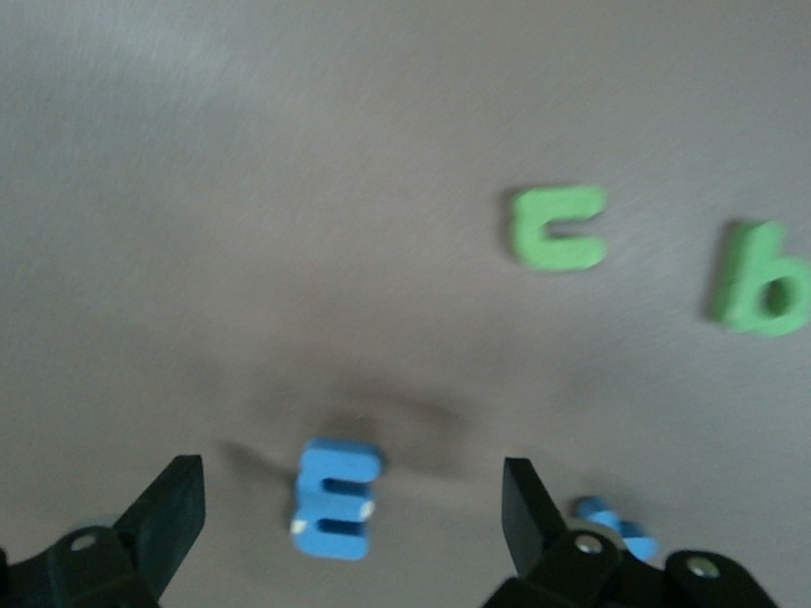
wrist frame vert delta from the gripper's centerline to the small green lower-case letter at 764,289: 63 millimeters up.
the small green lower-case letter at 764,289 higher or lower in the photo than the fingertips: Higher.
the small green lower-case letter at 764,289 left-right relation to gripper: Right.
